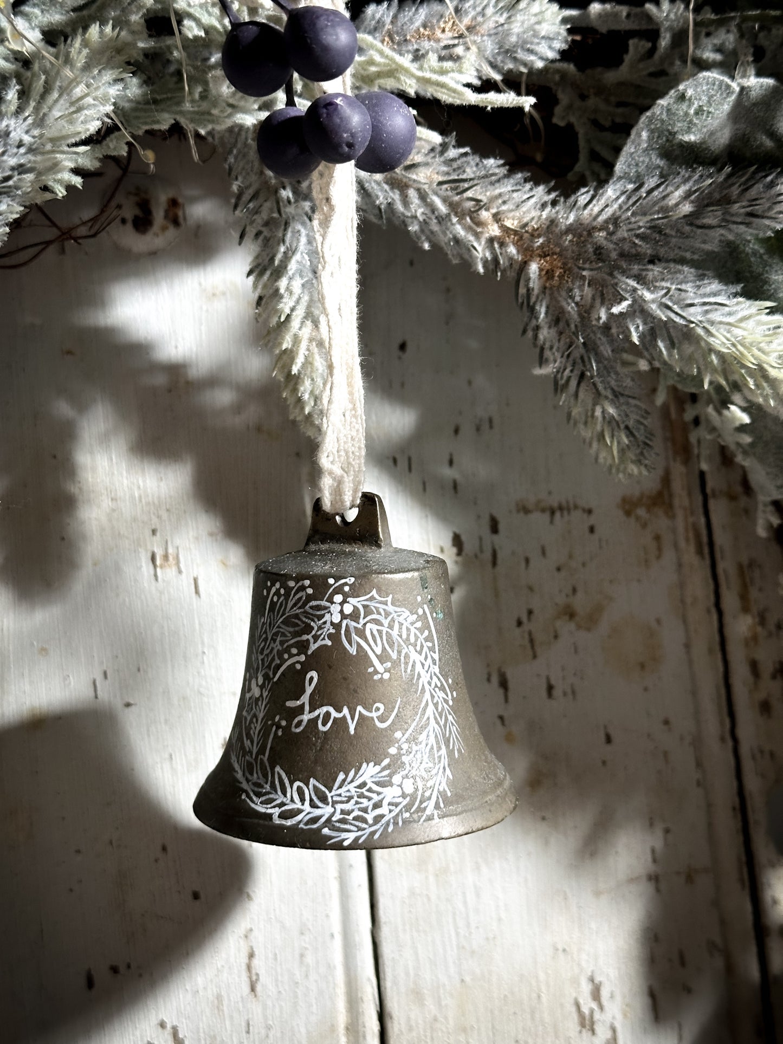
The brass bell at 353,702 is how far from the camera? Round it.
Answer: Its depth is about 28 cm.
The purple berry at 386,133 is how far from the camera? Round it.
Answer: Its depth is about 26 cm.
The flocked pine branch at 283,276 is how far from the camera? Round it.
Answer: Its depth is about 30 cm.
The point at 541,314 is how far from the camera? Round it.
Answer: Its depth is about 31 cm.
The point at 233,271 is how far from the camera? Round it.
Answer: Its depth is about 35 cm.
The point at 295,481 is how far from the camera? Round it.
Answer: Its depth is about 35 cm.
